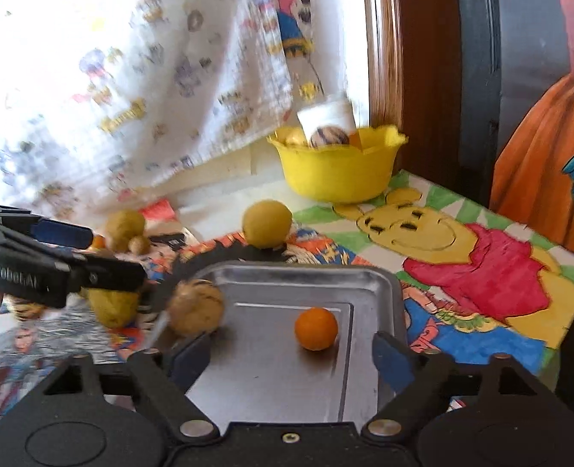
**Which one is closer to the lens, the yellow bowl @ 337,174 or the small orange fruit @ 316,329, in this image?**
the small orange fruit

**the white printed curtain @ 116,91 or the metal tray @ 373,282 nearer to camera**
the metal tray

**How do the point at 388,298 and the point at 133,86 compare, which is closer to the camera?**
the point at 388,298

**How much depth separates the point at 553,310 from the point at 145,105?**
15.8 cm

**From this vantage point, how far off is the point at 351,116?**
43.5 cm

**Now determine: the point at 448,113 or the point at 293,267, which is farther from the camera?**
the point at 448,113

